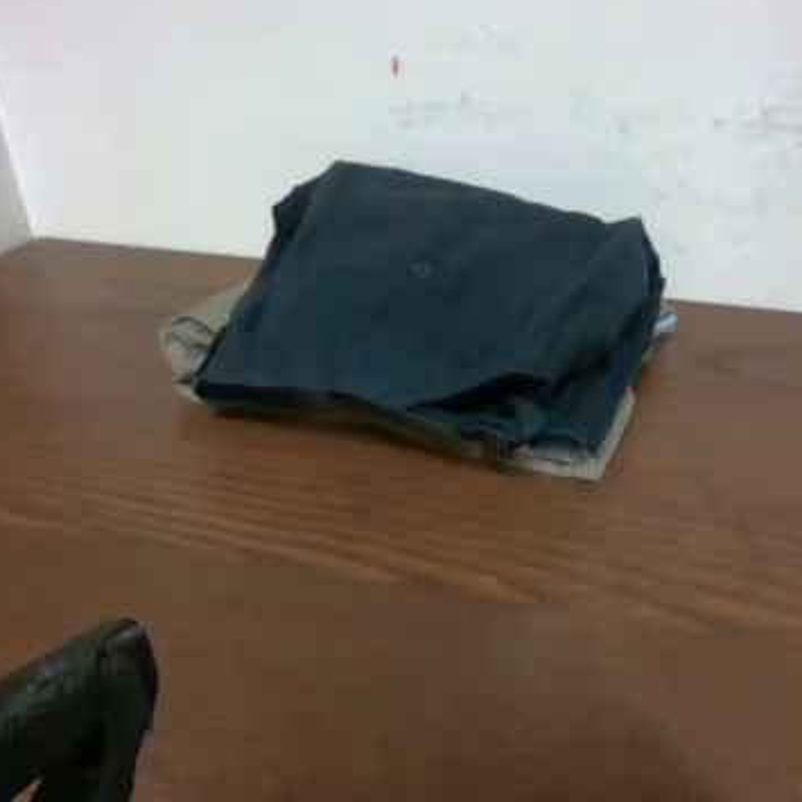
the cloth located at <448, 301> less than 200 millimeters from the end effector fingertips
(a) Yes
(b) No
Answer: b
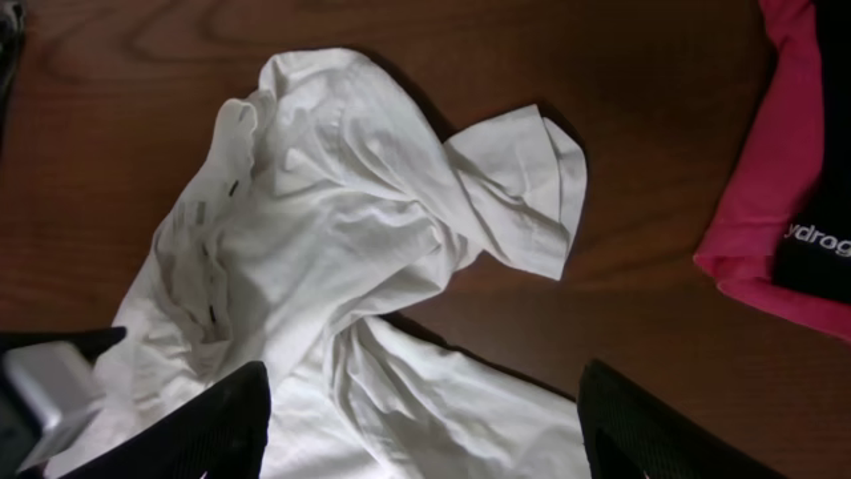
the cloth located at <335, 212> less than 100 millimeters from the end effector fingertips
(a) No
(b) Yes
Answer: a
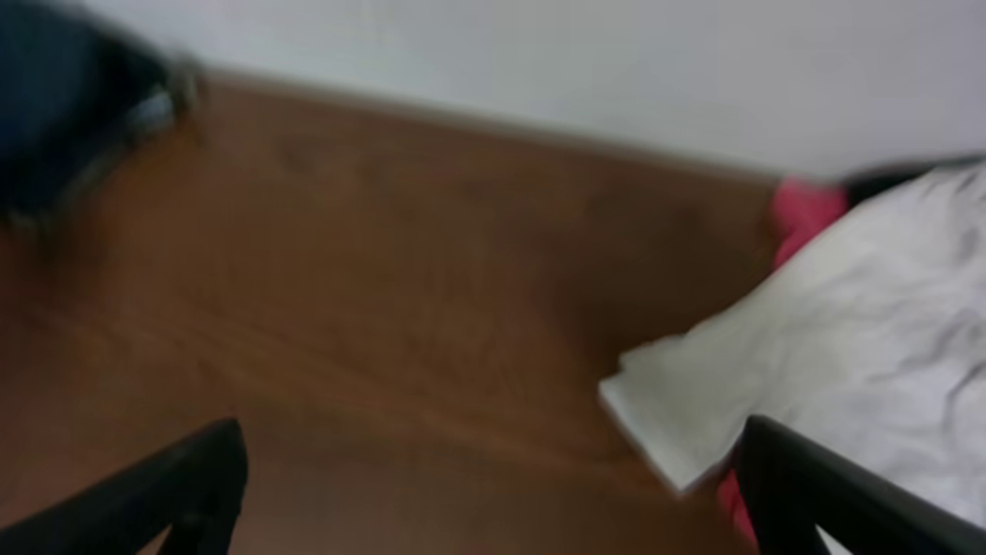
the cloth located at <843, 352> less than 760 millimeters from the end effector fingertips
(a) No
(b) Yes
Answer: b
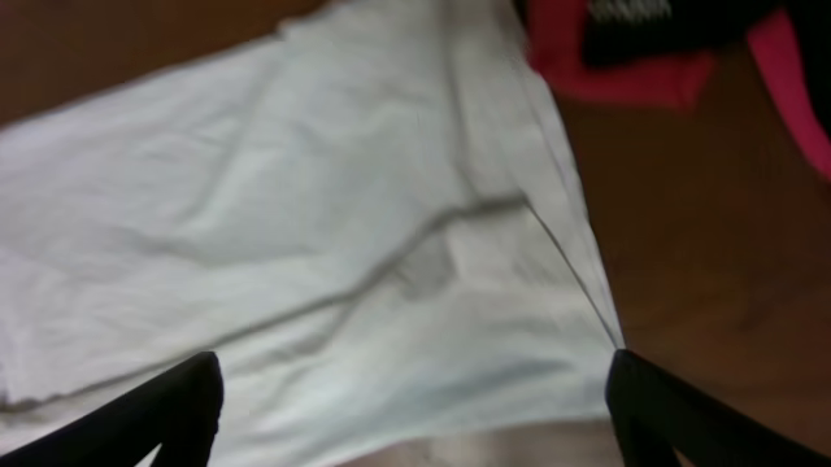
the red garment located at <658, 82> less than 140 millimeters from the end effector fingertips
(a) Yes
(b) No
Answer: b
